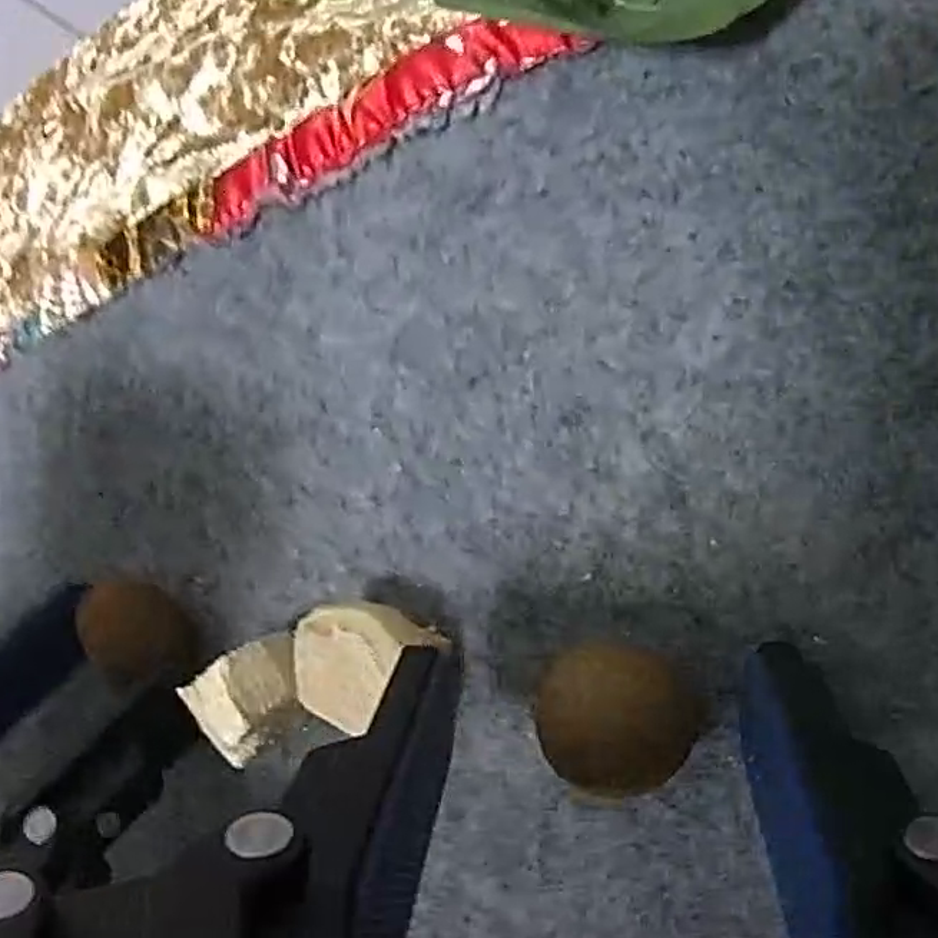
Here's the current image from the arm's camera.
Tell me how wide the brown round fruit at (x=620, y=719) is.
~22 mm
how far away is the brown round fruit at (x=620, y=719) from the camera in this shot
~109 mm
